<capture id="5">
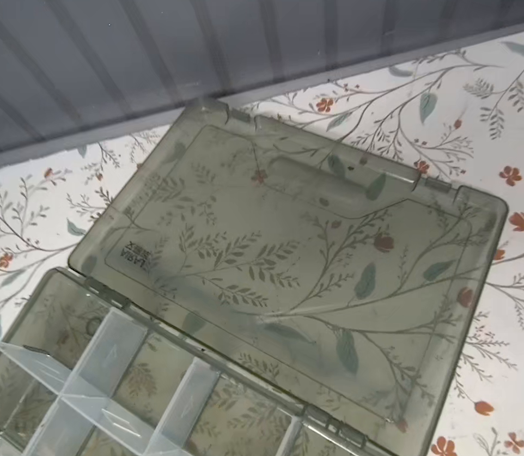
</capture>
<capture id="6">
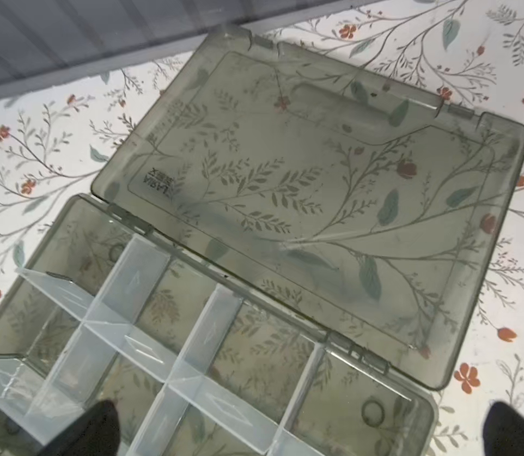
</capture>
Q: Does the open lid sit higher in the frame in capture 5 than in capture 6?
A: no
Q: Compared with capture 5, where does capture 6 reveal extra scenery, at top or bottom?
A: bottom
